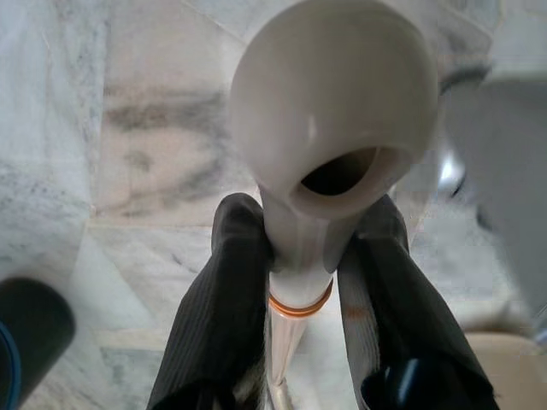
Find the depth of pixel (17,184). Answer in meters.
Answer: 0.730
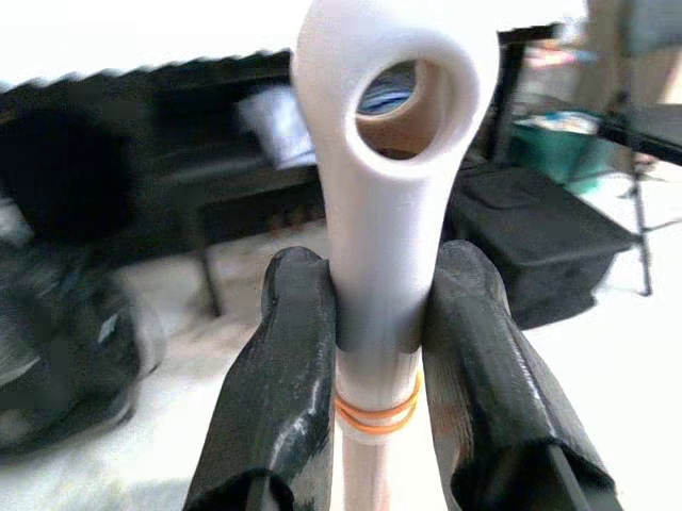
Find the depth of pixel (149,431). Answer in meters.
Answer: 0.903
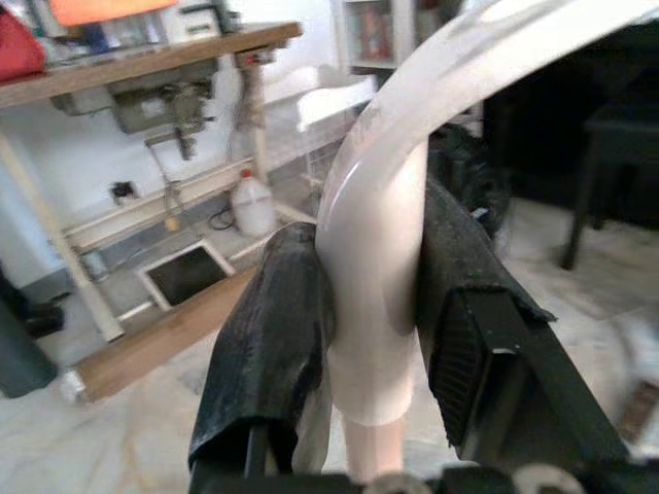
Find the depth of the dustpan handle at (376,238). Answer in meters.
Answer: 0.068
